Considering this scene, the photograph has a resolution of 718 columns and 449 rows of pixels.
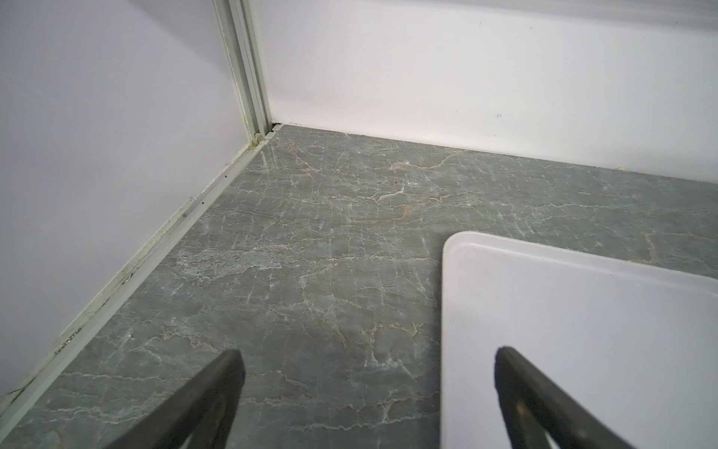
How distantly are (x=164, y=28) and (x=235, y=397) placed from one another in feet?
1.199

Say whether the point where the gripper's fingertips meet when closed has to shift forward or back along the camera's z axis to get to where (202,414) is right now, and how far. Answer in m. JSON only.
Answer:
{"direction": "back", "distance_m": 0.021}

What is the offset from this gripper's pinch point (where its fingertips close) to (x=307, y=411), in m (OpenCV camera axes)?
(-0.035, 0.063, 0.067)

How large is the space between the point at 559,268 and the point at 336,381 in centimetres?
22.3

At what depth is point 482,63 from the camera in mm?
357

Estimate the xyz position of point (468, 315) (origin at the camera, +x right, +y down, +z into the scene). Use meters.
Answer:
(0.084, 0.071, 0.203)

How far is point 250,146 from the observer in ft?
1.459

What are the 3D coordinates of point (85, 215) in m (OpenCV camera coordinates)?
(-0.257, -0.004, 0.232)

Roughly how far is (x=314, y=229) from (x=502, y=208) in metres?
0.223

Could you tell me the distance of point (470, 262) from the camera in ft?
0.792

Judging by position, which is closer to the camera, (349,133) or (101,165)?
(101,165)

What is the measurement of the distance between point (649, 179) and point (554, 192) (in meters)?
0.165

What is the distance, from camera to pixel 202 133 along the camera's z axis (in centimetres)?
34.9

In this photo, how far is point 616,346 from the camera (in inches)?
7.47

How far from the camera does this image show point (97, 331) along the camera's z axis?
0.189m

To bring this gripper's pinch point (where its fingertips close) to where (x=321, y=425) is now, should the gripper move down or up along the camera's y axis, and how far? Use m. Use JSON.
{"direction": "down", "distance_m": 0.068}

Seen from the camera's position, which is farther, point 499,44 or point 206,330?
point 499,44

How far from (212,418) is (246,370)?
10.7 cm

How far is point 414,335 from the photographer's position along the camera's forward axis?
19.6 cm

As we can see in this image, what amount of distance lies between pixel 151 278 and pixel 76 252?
7.7cm

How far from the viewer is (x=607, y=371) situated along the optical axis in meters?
0.178

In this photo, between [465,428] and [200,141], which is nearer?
[465,428]

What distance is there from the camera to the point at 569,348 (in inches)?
7.36

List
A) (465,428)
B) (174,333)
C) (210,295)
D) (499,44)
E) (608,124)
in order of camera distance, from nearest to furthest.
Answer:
(465,428)
(174,333)
(210,295)
(499,44)
(608,124)

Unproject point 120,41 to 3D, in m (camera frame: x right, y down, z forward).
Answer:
(-0.233, -0.160, 0.242)

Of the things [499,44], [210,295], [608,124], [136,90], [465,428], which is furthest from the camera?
[608,124]

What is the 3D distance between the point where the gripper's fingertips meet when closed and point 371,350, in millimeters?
101
